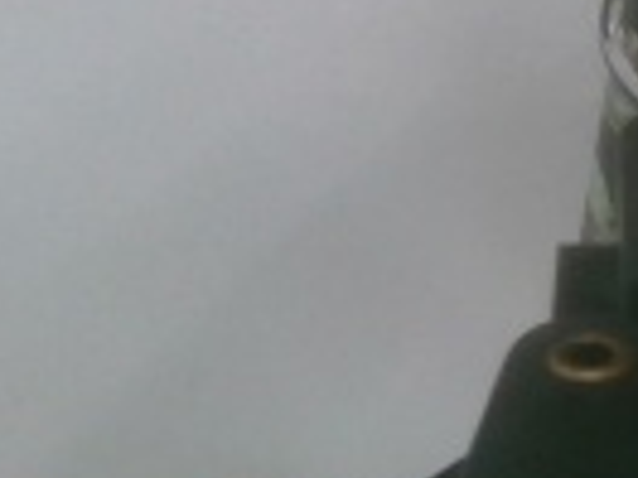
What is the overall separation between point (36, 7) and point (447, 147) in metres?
0.10

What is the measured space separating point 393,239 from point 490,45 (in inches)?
2.29

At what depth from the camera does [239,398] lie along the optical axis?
0.19 m

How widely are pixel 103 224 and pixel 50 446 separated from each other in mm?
44

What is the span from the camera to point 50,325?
20.3cm

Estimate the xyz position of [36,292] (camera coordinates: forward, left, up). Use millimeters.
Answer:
(207, 48, -9)

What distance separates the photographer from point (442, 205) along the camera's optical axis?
0.21 m

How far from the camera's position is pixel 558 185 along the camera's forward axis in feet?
0.70

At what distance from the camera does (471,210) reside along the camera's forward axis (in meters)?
0.21

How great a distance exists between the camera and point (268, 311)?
20.0cm

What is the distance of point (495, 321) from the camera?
195 millimetres

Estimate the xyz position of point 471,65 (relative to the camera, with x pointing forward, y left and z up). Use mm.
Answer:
(233, -34, 39)

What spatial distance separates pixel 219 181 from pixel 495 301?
2.39 inches

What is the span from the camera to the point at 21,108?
0.23 m

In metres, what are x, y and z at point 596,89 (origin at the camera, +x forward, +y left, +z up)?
(0.227, -0.062, 0.033)

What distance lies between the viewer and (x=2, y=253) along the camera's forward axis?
0.21 meters
